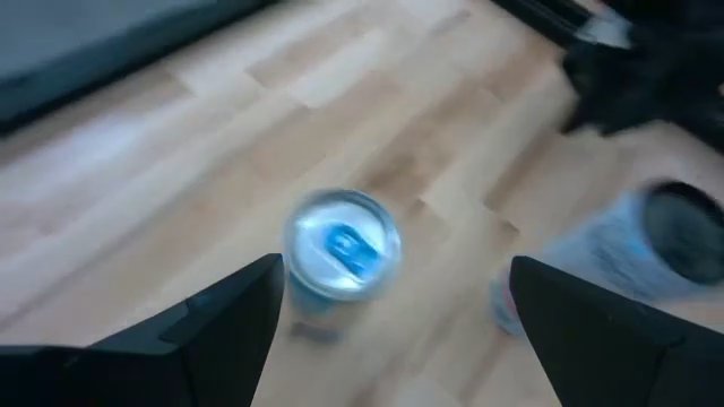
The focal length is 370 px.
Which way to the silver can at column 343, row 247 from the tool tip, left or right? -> left
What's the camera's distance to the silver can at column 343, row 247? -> 15.9 centimetres
